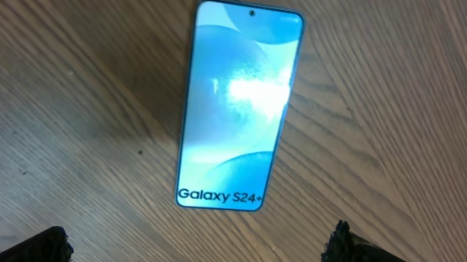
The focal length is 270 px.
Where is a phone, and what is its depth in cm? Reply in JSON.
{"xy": [247, 35], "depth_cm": 18.3}
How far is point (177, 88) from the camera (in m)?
0.20
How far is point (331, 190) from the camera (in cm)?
24.5
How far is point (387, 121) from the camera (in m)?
0.23
